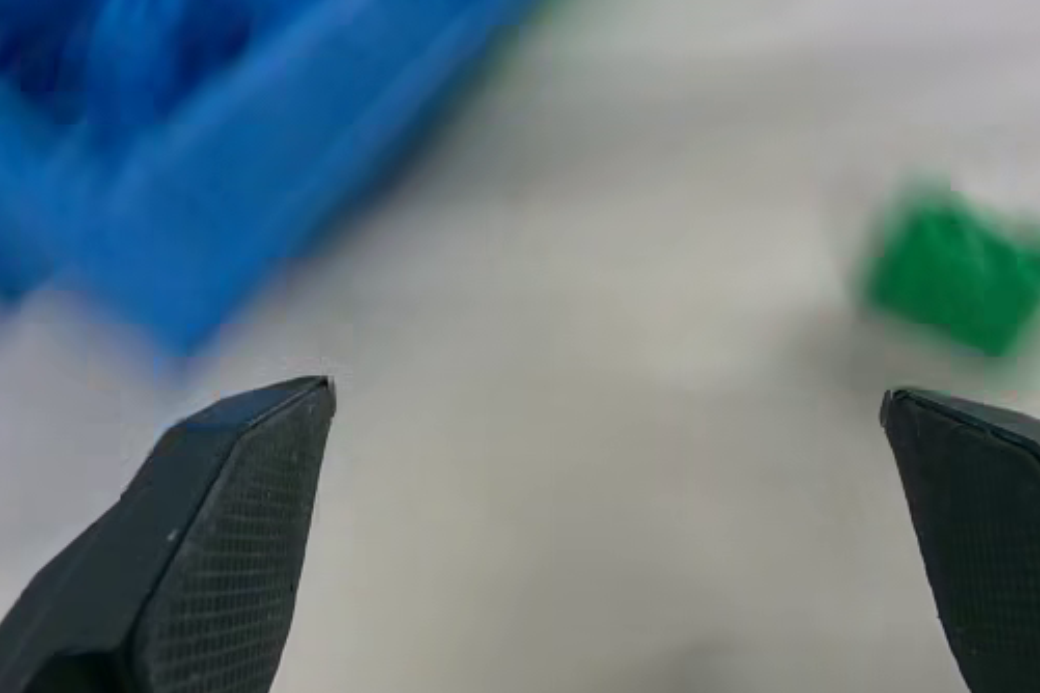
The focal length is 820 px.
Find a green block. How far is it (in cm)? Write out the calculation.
Location: (960, 272)
Edges: (942, 333), (992, 219)
Span in pixels = sqrt((992 - 942)^2 + (333 - 219)^2) = 124 px
Real span ≈ 2.2 cm
Distance from the camera = focal length * real span / span in pixels = 820 * 2.2 / 124 = 14.5 cm
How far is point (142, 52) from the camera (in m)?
0.19
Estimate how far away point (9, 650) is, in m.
0.06
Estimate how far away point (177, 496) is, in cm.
6.6
